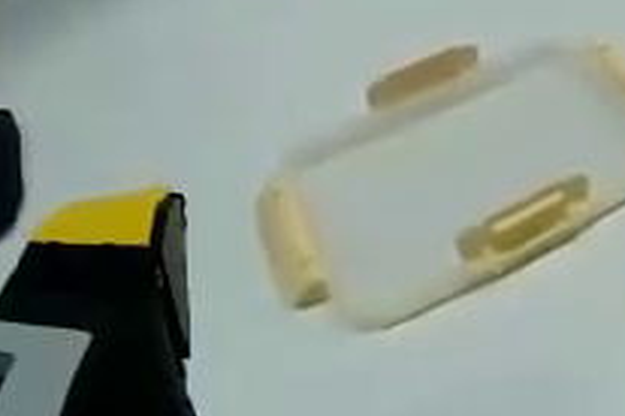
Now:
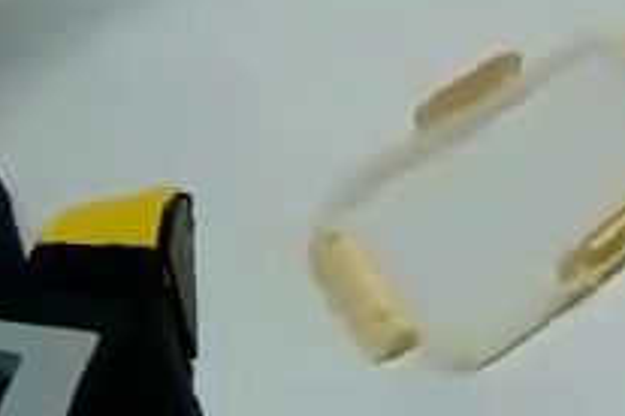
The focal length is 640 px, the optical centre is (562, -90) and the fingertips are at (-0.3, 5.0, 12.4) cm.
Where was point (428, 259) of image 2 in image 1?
[358, 224]
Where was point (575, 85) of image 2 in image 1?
[529, 88]
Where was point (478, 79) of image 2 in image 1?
[432, 67]
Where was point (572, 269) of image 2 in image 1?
[476, 249]
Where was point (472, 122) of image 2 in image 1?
[426, 108]
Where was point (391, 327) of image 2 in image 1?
[306, 277]
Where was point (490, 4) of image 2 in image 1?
[471, 4]
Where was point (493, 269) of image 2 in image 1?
[412, 242]
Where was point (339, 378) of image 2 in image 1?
[257, 318]
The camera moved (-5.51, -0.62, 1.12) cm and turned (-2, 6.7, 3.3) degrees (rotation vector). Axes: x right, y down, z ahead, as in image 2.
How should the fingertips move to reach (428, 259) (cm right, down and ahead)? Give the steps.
Match in image 1: (358, 224)
Lens distortion: large, but it mostly cancels out here
Without the rotation = (358, 224) rotated by (2, -6.7, -3.3) degrees = (295, 223)
Disparity in x = 295 - 428 = -133 px
Pixels from centre = 295 - 562 = -267 px
Depth = (focal length * move right - pixels from centre * move ahead) / disparity = (640 * (-5.51) - (-267) * 1.12) / (-133) = (-3526.4 - (-299.04)) / (-133) = -3227.36 / (-133) = 24.3 cm
Right of the camera ≈ -5.8 cm
Down from the camera ≈ 15.1 cm
Offset = (right, down, depth) - fingertips = (-5.8, 15.1, 24.3) - (-0.3, 5.0, 12.4) = (-5.5, 10.1, 11.9) cm
Between the fingers? no
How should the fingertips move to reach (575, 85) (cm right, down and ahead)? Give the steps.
Match in image 1: (529, 88)
Lens distortion: small
Without the rotation = (529, 88) rotated by (2, -6.7, -3.3) degrees = (464, 70)
Disparity in x = 464 - 575 = -111 px
Pixels from centre = 464 - 562 = -98 px
Depth = (focal length * move right - pixels from centre * move ahead) / disparity = (640 * (-5.51) - (-98) * 1.12) / (-111) = (-3526.4 - (-109.76)) / (-111) = -3416.64 / (-111) = 30.8 cm
Right of the camera ≈ 0.6 cm
Down from the camera ≈ 8.7 cm
Offset = (right, down, depth) - fingertips = (0.6, 8.7, 30.8) - (-0.3, 5.0, 12.4) = (0.9, 3.7, 18.4) cm
Between the fingers? no
